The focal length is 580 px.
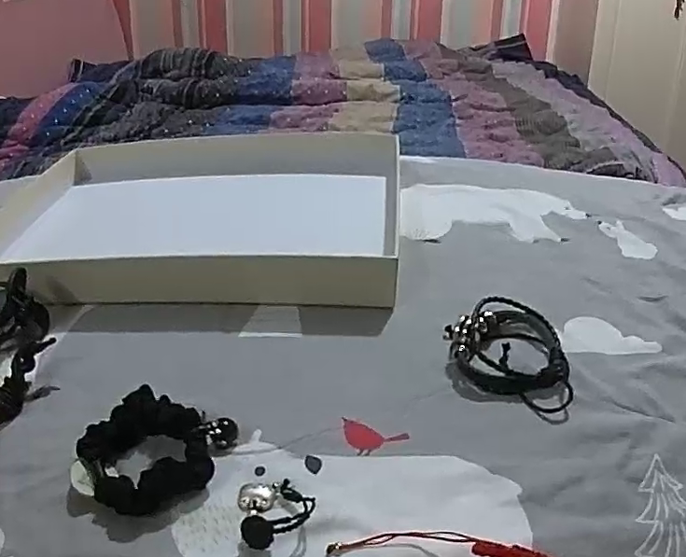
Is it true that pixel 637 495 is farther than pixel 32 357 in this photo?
No

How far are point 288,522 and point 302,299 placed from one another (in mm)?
169

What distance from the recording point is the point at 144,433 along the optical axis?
25.3 centimetres

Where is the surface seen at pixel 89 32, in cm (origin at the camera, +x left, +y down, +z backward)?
(125.6, -127.9, -248.8)

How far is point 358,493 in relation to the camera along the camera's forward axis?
0.749 ft

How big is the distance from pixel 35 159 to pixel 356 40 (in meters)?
1.865

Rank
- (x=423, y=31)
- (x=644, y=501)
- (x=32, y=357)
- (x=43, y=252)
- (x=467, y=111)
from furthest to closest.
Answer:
(x=423, y=31) → (x=467, y=111) → (x=43, y=252) → (x=32, y=357) → (x=644, y=501)

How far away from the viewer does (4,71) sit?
1.875 meters

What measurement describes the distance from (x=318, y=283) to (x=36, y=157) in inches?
55.98

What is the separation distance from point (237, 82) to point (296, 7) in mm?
1286

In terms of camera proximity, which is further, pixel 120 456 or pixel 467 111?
pixel 467 111

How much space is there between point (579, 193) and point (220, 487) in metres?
0.433

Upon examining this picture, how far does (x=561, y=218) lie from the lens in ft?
1.484

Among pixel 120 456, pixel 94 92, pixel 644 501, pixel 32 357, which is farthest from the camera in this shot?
pixel 94 92

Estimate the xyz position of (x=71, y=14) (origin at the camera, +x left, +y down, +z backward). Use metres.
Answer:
(1.297, -1.327, -2.342)

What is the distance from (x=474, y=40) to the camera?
8.924 feet

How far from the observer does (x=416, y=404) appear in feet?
0.900

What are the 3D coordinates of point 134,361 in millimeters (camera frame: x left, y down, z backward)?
(118, 43, -307)

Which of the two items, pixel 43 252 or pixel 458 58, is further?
pixel 458 58

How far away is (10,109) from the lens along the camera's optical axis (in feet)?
5.104

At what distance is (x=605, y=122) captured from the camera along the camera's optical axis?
62.18 inches

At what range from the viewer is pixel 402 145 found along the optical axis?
1264 millimetres

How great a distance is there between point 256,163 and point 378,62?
1.843 m
